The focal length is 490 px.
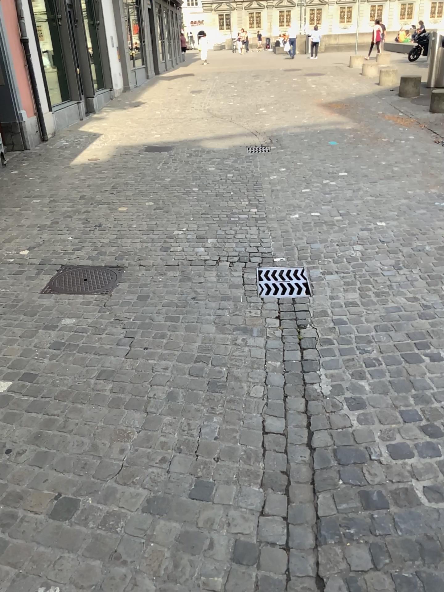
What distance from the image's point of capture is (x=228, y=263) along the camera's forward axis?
3.90 m

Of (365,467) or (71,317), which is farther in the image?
(71,317)

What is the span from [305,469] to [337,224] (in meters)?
2.97

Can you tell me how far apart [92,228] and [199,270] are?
143cm

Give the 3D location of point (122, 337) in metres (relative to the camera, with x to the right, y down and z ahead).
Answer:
(-0.59, 0.29, 2.93)

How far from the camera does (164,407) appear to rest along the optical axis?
7.74ft

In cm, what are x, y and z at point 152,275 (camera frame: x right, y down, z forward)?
(-52, -11, 374)

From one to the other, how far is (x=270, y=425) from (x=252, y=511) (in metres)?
0.48

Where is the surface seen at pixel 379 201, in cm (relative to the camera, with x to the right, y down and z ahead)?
(160, -90, 497)

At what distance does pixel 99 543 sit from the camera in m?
1.71

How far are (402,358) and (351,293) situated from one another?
81cm

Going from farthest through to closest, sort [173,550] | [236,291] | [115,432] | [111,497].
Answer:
[236,291]
[115,432]
[111,497]
[173,550]

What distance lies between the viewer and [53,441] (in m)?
2.15

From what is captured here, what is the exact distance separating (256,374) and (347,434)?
599 millimetres

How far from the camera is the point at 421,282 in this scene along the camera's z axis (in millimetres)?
3373

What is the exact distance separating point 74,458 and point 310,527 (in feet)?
3.27

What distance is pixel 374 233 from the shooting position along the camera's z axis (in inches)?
168

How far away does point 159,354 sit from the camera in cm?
278

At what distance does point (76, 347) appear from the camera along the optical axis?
284cm

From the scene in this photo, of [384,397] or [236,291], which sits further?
[236,291]

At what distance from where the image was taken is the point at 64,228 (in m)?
4.68

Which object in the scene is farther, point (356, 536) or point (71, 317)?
point (71, 317)

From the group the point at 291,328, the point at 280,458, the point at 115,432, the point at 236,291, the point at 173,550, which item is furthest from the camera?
the point at 236,291
